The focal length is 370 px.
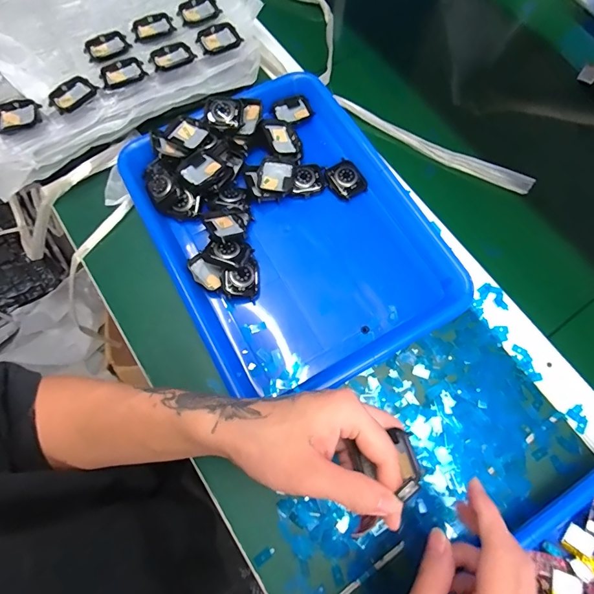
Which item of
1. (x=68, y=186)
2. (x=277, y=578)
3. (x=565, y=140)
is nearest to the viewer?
(x=277, y=578)

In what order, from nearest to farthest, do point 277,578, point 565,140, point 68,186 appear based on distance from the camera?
point 277,578
point 68,186
point 565,140

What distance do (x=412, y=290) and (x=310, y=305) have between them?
10.3 cm

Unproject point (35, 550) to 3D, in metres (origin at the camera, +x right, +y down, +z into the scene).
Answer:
(-0.169, 0.164, 0.241)

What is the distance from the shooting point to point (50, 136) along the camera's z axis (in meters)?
0.391

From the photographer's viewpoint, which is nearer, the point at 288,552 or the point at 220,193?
the point at 288,552

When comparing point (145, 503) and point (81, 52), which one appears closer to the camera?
point (145, 503)

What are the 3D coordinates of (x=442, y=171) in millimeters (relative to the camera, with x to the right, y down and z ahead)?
(166, -143, 424)

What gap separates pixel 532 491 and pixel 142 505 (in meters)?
0.360

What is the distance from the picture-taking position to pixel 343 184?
40.4 centimetres

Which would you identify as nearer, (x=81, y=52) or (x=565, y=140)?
(x=81, y=52)

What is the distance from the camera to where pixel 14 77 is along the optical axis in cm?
39.7

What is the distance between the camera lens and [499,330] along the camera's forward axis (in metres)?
0.367

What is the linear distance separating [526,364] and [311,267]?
9.00 inches

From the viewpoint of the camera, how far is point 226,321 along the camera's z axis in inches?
14.44

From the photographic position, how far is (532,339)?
36.5 centimetres

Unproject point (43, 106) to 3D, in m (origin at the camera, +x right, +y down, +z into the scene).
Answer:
(-0.264, -0.198, 0.387)

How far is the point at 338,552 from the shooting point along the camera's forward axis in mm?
311

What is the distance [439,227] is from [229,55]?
30.2cm

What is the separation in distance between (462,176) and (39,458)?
0.487 meters

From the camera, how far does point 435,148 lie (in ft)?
1.422

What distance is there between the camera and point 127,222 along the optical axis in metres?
0.406

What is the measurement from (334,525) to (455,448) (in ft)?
0.413
